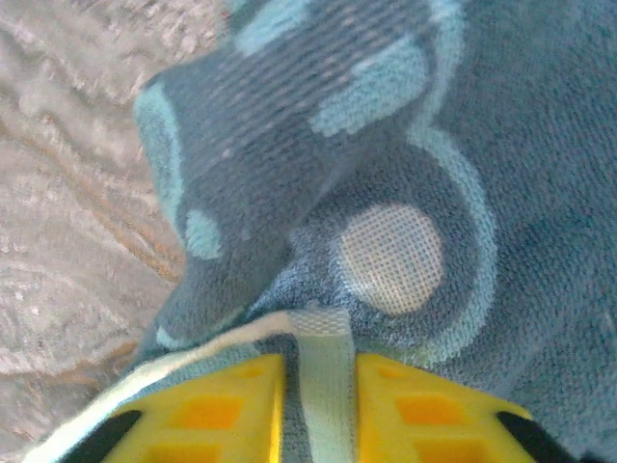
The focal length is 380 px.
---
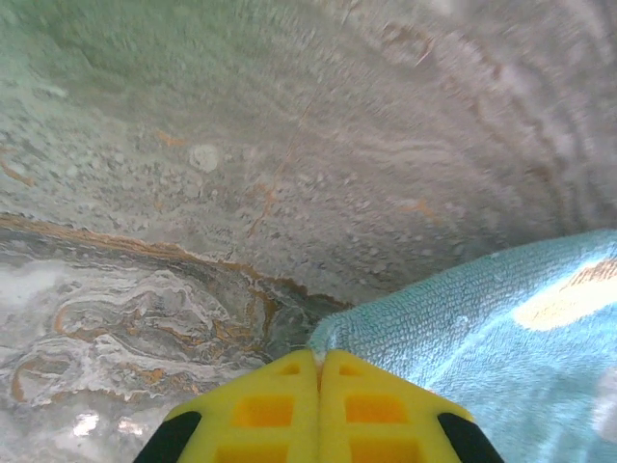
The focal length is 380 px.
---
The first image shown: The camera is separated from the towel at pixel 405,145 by 8.1 cm.
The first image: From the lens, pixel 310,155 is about 6.4 cm away.
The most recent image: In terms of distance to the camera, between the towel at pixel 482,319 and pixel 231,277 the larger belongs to pixel 231,277.
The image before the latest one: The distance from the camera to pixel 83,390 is 13.5 cm.
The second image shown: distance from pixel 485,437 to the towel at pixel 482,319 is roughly 7.5 cm
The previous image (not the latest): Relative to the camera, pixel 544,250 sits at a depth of 8.4 cm.
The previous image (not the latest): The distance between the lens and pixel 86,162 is 11.1 cm.
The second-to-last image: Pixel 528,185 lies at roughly 8.4 cm from the camera.
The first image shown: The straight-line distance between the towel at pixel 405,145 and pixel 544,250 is 4.0 cm.
